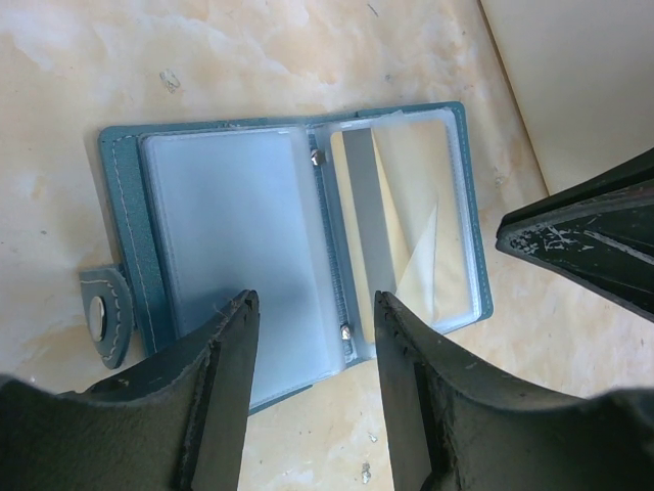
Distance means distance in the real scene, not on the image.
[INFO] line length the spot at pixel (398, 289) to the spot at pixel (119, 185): 11.3 cm
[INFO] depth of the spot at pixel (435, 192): 19.4 cm
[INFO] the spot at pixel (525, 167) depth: 27.6 cm
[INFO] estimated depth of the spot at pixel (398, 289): 18.6 cm
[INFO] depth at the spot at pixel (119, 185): 13.1 cm
